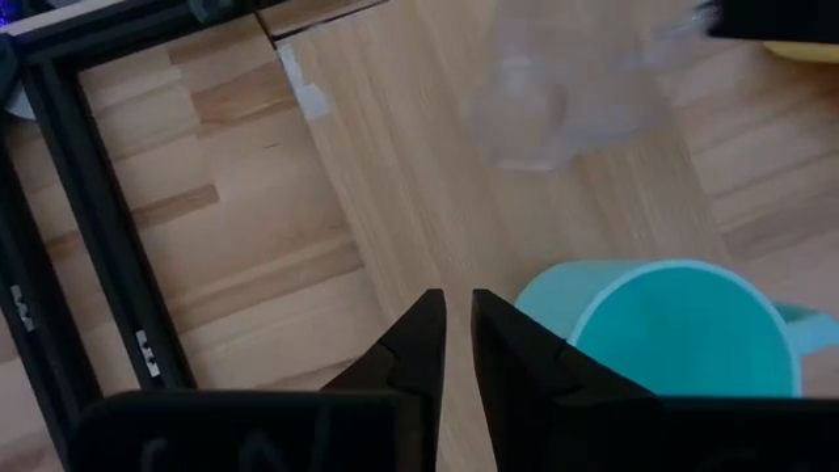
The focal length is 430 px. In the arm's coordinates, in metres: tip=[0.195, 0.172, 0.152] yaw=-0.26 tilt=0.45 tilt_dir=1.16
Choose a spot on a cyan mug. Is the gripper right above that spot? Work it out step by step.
Cyan mug: at (736, 334)
Going straight down, the gripper lands at: (421, 294)
Gap right in the image ≈ 0.115 m
Gap up in the image ≈ -0.013 m
Image right, in the arm's axes = (cos(yaw), sin(yaw)) = (cos(-0.26), sin(-0.26)) = (0.966, -0.257)
Image up, in the arm's axes = (-sin(yaw), cos(yaw)) = (0.257, 0.966)
Move = gap right × image right + gap up × image up = 0.115 × (0.966, -0.257) + (-0.013) × (0.257, 0.966) = (0.108, -0.042) m
Target = tip + move = (0.195, 0.172) + (0.108, -0.042) = (0.303, 0.130) m
Length of the move = √(0.108² + (-0.042)²) = 0.116 m
Lined up (within 0.02 m)? 0.116 ≥ 0.02, so no
